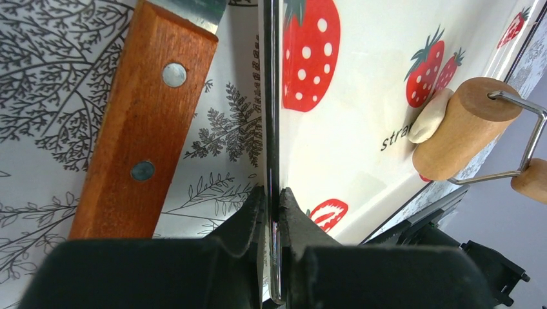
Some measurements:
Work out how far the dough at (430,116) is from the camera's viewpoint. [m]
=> Roughly 0.212 m.
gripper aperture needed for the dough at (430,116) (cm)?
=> About 1.6 cm across.
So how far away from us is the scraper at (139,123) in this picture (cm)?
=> Looks like 7.7 cm.
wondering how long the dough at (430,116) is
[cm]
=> Estimated 4.9 cm.
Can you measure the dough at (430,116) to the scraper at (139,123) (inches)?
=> About 8.2 in apart.
